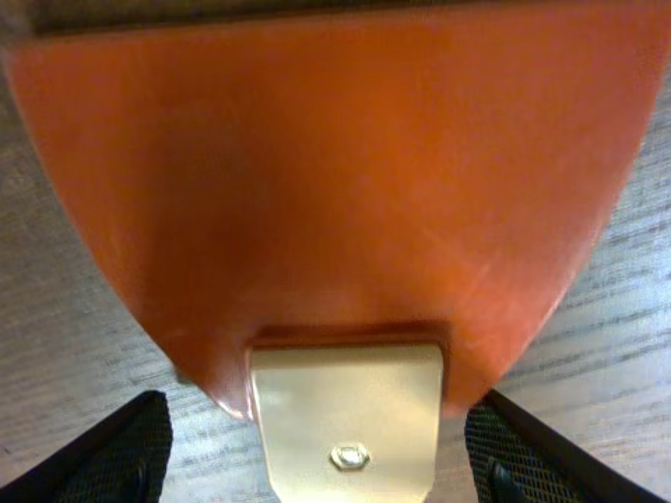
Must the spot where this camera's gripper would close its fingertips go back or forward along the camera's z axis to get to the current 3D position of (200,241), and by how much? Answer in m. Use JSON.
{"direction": "back", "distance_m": 0.020}

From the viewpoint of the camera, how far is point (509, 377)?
100mm

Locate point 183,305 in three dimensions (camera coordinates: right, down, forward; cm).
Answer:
(-2.7, 1.0, 7.9)

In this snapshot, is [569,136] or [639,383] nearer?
[569,136]

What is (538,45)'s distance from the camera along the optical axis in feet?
0.212

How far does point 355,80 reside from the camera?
6.6 centimetres

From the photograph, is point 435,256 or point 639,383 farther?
point 639,383

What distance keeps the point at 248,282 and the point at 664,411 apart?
98 millimetres

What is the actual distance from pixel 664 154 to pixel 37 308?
125mm

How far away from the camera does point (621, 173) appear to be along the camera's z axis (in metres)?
0.071

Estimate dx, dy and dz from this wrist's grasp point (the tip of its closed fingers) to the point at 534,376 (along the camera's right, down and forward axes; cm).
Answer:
(4.7, -0.7, 0.5)

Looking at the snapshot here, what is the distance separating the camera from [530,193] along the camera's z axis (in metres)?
0.072

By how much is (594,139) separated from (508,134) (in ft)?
0.043

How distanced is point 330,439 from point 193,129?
60mm

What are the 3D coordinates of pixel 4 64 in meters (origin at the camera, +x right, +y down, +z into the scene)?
(-0.051, -0.029, 0.068)

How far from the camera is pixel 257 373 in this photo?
8.0cm

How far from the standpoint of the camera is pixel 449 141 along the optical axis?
0.069m

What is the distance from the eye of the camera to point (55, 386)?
104 mm

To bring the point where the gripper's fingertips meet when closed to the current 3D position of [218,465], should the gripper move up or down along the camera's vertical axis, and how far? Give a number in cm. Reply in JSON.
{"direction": "down", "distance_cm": 2.1}

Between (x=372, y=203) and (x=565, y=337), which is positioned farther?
(x=565, y=337)

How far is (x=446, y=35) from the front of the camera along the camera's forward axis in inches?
2.54

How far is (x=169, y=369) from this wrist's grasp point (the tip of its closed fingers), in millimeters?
35

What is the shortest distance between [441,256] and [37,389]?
98mm

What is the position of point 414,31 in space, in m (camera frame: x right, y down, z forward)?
(0.011, -0.031, 0.064)

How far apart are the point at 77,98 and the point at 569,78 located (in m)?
0.073
